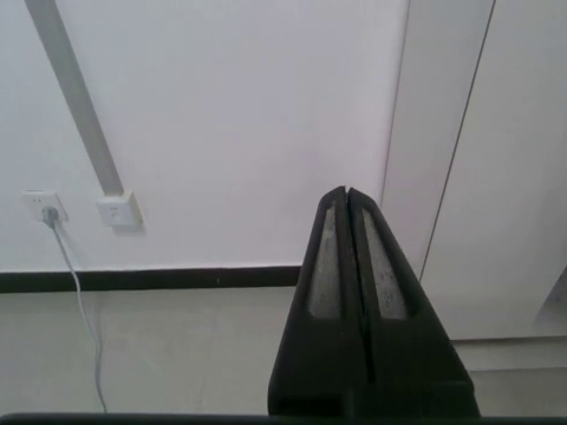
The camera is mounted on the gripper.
<question>How wide does the white wall socket @ (118, 207) measure?
A: 71 mm
B: 136 mm</question>
<answer>A: 71 mm</answer>
<question>What distance is there between the white wall socket @ (118, 207) and the grey strip @ (95, 149)?
A: 113 mm
B: 165 mm</question>
<answer>A: 113 mm</answer>
